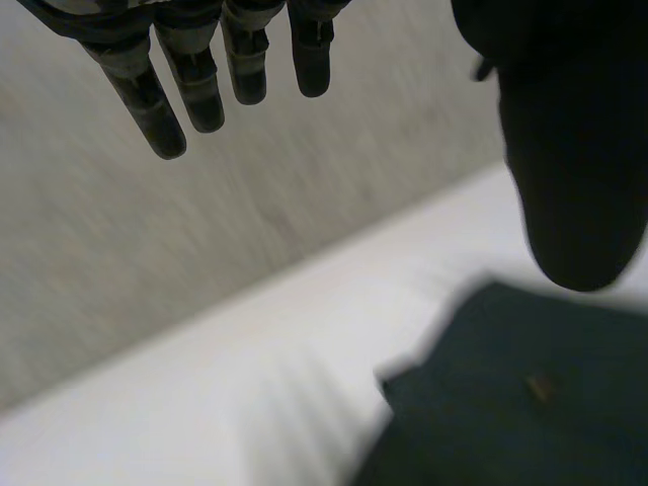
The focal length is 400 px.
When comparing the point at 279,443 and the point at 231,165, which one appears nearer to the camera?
the point at 279,443

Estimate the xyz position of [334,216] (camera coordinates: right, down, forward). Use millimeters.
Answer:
(18, -56, 743)

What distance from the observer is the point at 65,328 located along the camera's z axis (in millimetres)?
617

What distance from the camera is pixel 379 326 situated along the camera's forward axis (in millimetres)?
469

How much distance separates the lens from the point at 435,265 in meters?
0.553

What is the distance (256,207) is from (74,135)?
28.7 centimetres

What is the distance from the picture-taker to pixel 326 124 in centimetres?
70.2

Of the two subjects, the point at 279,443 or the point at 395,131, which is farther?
the point at 395,131

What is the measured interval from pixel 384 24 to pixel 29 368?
81.7 cm

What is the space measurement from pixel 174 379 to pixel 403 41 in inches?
26.82

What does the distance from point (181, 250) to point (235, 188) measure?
0.444ft

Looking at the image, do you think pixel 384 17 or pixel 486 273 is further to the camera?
pixel 384 17

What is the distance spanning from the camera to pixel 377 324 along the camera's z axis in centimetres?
47.6

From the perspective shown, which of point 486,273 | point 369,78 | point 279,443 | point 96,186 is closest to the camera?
point 279,443

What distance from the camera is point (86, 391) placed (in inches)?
23.39

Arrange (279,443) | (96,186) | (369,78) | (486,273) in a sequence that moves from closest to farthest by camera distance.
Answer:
1. (279,443)
2. (486,273)
3. (96,186)
4. (369,78)

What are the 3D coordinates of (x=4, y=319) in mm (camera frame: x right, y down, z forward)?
(-476, 109, 586)

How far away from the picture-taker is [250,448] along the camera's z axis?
36.9cm

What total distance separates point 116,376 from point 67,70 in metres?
0.452

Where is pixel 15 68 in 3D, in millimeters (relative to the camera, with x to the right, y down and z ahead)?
(-416, -240, 531)

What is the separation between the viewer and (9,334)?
0.592 m

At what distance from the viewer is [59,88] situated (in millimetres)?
552

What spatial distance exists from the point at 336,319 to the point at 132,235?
35.5cm
